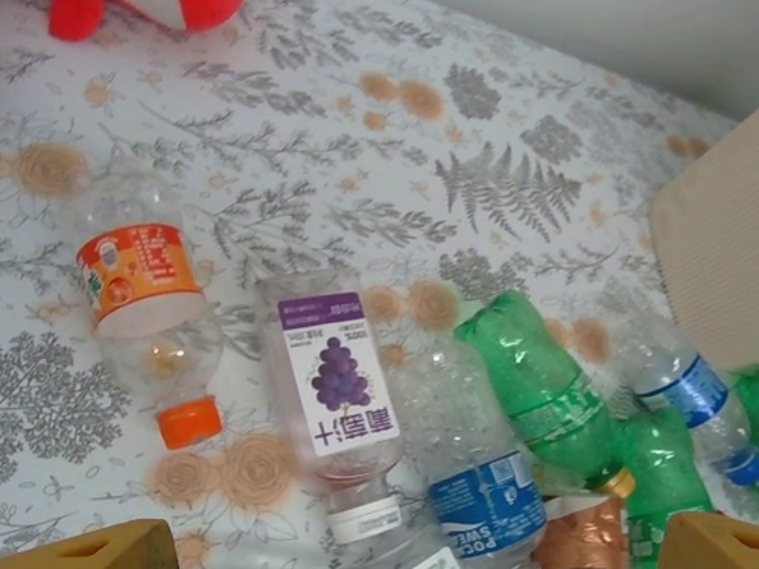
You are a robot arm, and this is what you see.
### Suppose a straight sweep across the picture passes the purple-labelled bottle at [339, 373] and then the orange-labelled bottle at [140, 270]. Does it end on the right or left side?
Left

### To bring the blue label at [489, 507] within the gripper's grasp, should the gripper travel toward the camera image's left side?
No

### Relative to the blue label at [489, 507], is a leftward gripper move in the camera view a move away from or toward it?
Away from

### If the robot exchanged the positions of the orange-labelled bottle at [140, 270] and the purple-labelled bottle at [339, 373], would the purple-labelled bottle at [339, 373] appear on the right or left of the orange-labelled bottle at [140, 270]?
Left

